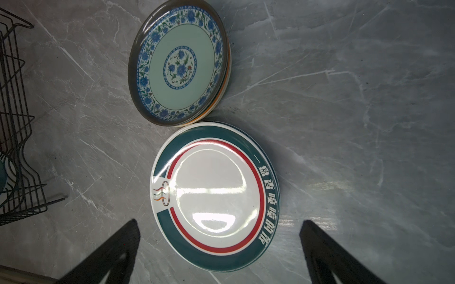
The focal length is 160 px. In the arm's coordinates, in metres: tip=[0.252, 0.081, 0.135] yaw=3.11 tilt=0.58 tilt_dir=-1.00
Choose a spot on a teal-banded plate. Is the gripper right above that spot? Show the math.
Teal-banded plate: pixel (215, 189)
Where the gripper would land: (249, 182)
Gap right in the picture: about -0.043 m
Gap up in the picture: about -0.011 m
Picture right, in the arm's axes = (cos(yaw), sin(yaw)) = (cos(3.11), sin(3.11)) = (-1.000, 0.032)
Picture up, in the arm's axes = (-sin(yaw), cos(yaw)) = (-0.032, -1.000)
Move = gap right * picture right + gap up * picture up = -0.043 * (-1.000, 0.032) + (-0.011) * (-0.032, -1.000) = (0.043, 0.010) m
Target = tip + move = (0.252, 0.081) + (0.043, 0.010) = (0.295, 0.091) m
Length of the move = sqrt(0.043^2 + 0.010^2) = 0.044 m
Lined up (within 0.02 m)? 0.044 >= 0.02, so no
